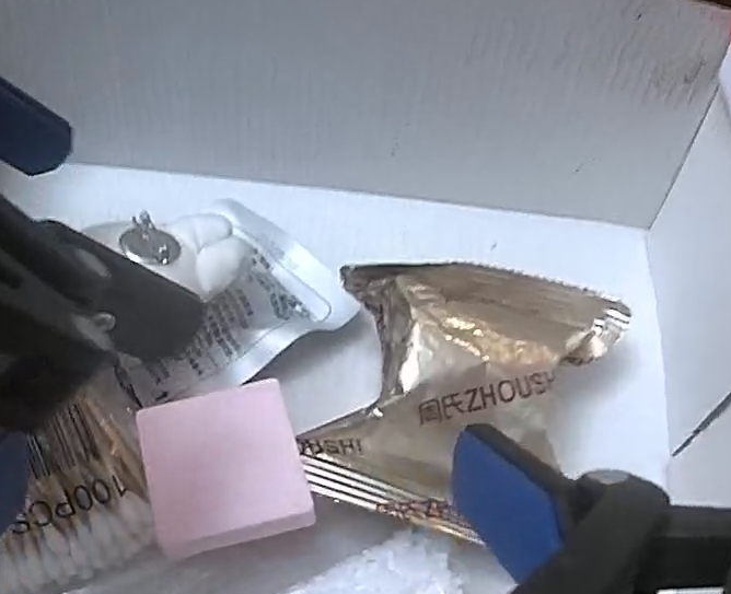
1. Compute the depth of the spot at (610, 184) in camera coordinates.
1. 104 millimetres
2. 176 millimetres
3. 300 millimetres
3
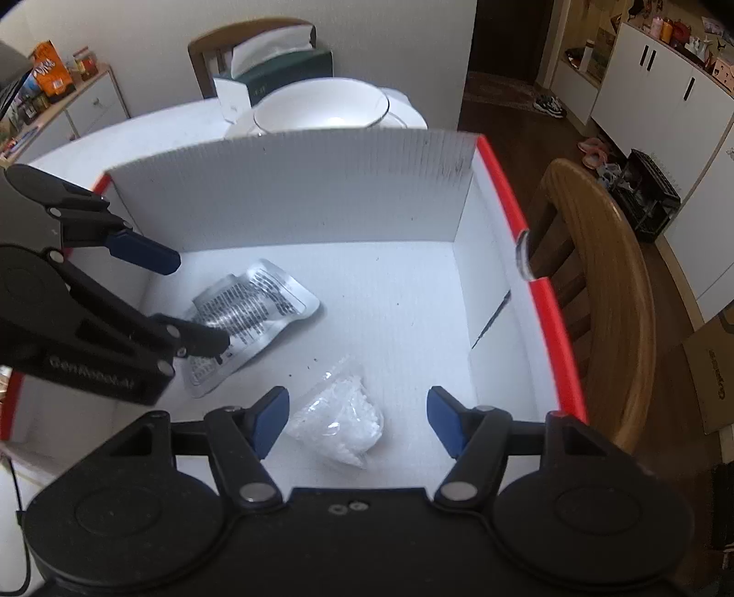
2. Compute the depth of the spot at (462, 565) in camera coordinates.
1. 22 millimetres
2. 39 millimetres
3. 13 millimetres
2
